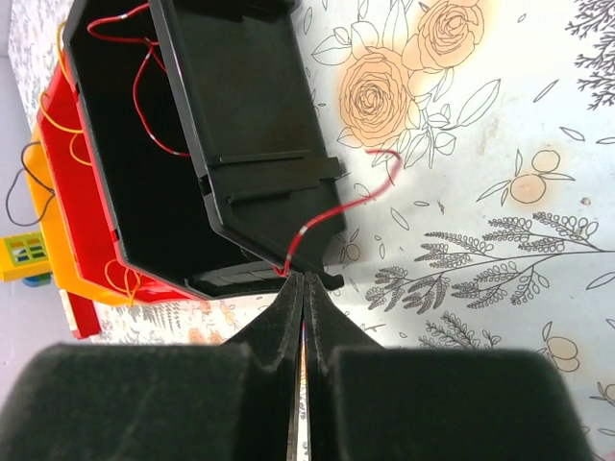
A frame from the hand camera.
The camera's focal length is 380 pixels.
[request] How deep is the black bin near [155, 192] relative to the fingertips, in the gripper's pointing direction? I need it in centimetres. Reply in plain English.
[reply] 9.0 centimetres along the approach axis.
[request] Does the black bin near [155, 192] sit on the left-hand side of the gripper in this picture? Answer yes or no.
[reply] yes
